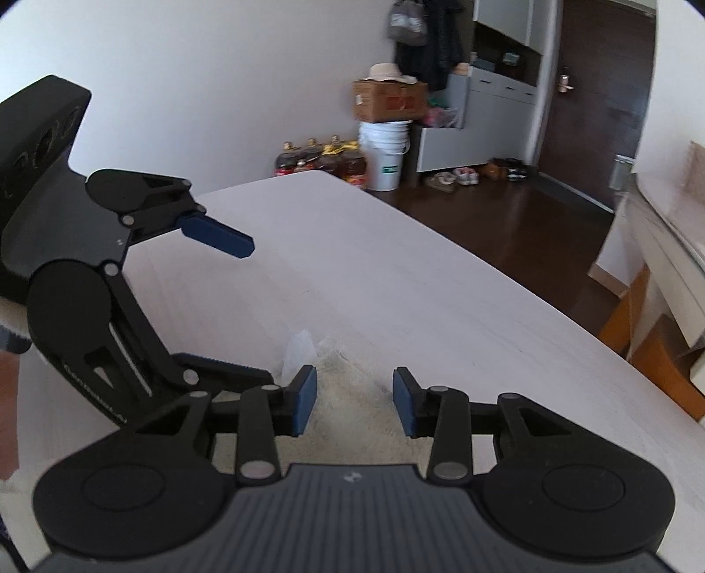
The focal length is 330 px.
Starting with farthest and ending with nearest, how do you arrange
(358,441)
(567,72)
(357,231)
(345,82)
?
1. (567,72)
2. (345,82)
3. (357,231)
4. (358,441)

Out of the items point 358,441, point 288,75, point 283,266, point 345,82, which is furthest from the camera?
point 345,82

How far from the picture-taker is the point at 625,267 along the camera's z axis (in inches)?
48.90

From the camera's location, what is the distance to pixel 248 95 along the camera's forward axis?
4.548 ft

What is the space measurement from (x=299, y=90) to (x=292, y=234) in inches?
65.09

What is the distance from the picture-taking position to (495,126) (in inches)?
85.96

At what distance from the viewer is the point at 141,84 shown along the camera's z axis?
1017mm

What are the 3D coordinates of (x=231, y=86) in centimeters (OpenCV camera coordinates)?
(-60.9, -105.5, 130.3)

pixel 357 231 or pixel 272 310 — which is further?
pixel 357 231

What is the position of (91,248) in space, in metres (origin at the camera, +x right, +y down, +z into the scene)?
(-0.123, -0.023, 0.116)

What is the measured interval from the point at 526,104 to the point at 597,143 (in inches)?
30.04

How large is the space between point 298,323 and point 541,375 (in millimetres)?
164

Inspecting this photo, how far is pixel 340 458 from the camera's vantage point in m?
0.13

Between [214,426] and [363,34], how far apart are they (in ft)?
7.01

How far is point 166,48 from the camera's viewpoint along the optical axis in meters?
0.98

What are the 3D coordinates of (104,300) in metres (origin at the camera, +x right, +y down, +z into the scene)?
(-0.106, 0.001, 0.109)

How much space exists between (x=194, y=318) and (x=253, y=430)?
0.17m

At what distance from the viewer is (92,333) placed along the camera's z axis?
0.319 feet

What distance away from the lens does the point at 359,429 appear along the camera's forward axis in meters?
0.14

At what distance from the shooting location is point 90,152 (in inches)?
41.04

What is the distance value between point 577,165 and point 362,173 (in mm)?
2203

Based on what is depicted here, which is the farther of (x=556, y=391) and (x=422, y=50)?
(x=422, y=50)

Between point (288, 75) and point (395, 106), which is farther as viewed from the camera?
point (395, 106)
